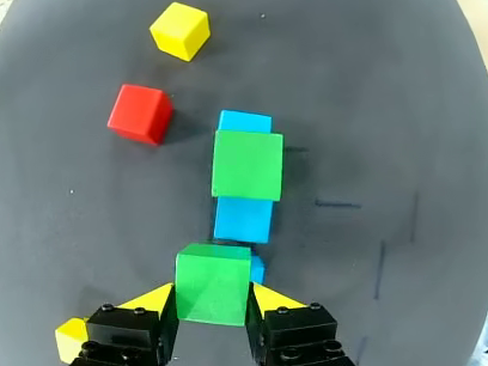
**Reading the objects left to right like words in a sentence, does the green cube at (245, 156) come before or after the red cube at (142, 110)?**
after

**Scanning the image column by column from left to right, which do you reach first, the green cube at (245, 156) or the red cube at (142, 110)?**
the red cube

